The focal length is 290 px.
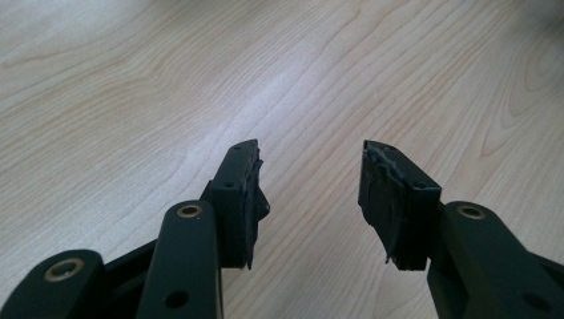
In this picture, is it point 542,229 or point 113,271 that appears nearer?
point 113,271

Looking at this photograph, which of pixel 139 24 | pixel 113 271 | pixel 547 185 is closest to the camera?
pixel 113 271

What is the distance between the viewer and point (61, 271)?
0.184 ft

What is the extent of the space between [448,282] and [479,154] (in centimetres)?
15.4

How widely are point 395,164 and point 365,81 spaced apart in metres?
0.12

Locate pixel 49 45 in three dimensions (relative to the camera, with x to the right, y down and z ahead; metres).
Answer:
(-0.124, -0.061, 0.152)

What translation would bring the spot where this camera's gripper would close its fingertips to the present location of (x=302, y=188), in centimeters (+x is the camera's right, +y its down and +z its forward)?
(0.2, 0.8, 4.5)

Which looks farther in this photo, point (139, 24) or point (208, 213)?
point (139, 24)

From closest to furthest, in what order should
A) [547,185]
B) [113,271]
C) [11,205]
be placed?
[113,271], [11,205], [547,185]

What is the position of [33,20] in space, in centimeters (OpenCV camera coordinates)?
(-13.4, -7.5, 15.4)

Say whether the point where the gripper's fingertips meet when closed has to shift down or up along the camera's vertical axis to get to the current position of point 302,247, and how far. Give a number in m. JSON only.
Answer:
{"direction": "down", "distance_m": 0.038}

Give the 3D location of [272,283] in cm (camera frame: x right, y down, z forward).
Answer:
(-0.5, 6.1, 14.2)

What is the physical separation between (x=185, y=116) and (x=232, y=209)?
0.320 ft

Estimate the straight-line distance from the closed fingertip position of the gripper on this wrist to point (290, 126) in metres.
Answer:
0.06

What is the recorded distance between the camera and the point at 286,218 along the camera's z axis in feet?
0.50

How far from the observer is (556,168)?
19.8cm

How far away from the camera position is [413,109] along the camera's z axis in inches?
7.40

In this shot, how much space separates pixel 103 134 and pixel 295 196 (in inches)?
4.08

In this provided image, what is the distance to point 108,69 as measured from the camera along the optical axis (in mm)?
155

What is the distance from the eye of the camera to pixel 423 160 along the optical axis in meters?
0.18

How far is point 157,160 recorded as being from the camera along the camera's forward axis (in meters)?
0.15

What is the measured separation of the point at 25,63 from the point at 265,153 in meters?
0.13

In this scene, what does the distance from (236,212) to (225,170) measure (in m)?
0.01

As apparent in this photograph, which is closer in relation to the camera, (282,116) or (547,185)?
(282,116)

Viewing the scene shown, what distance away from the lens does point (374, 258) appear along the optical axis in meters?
0.15

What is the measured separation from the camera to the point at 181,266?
0.06m

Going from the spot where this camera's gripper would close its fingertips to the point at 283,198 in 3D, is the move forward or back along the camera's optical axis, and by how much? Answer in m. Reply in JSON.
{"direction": "forward", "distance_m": 0.041}
